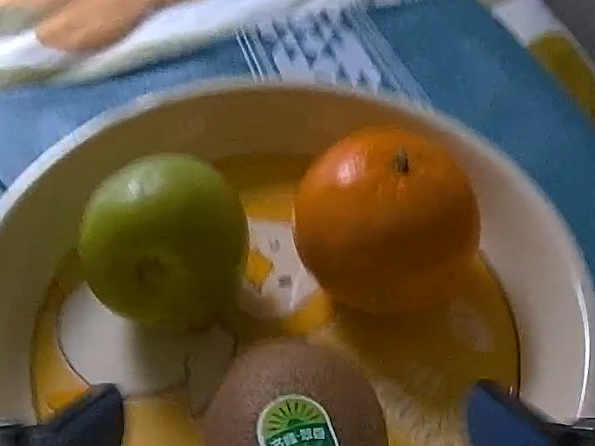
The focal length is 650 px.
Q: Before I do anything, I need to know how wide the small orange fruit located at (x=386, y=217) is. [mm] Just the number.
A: 57
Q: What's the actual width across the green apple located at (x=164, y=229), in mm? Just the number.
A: 50
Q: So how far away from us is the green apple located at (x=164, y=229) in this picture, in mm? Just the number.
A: 181
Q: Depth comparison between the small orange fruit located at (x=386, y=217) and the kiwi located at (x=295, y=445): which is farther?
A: small orange fruit
